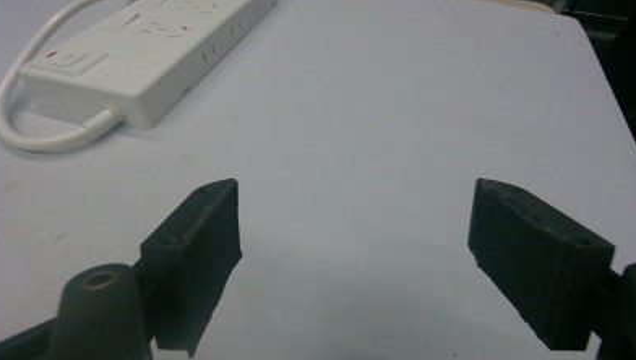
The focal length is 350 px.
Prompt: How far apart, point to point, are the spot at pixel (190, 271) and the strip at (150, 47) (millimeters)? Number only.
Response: 216

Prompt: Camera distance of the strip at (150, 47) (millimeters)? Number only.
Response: 236

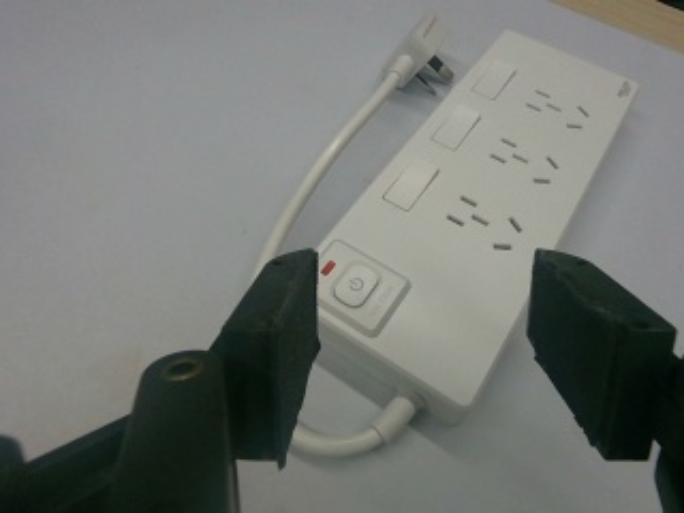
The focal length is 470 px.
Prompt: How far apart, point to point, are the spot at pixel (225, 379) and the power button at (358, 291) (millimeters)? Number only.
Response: 113

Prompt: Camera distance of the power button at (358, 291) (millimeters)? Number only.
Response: 184

